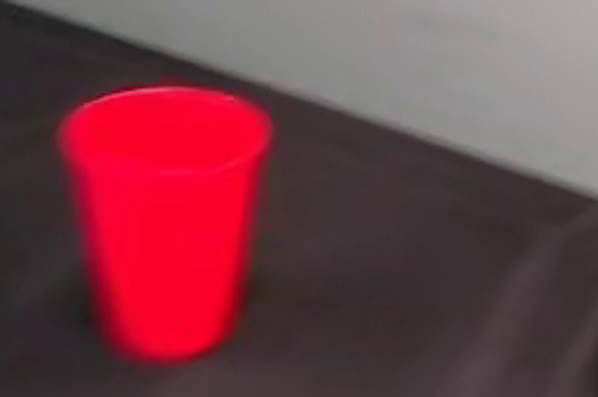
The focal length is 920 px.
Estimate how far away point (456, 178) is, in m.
0.471
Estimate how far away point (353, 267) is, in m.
0.394
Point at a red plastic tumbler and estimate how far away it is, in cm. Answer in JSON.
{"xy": [178, 241], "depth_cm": 29.2}
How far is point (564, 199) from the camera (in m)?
0.464
